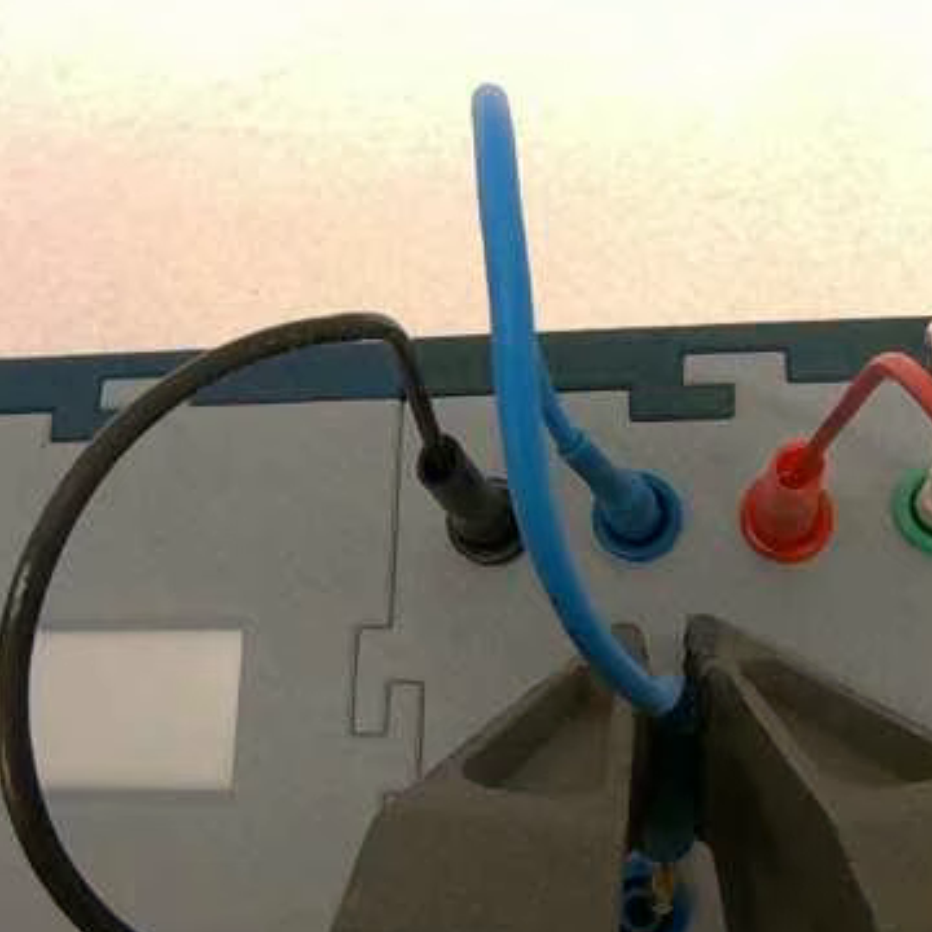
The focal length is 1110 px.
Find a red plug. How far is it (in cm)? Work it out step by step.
Position in the image: (783, 500)
Edges: (744, 500), (829, 500)
Size in the image = 829 - 744 = 85 px
Real size ≈ 1.2 cm
Distance from the camera = focal length × real size / size in the image = 1110 × 1.2 / 85 = 15.7 cm
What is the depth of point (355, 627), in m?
0.172
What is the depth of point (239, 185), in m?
0.296
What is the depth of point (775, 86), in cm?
28.5
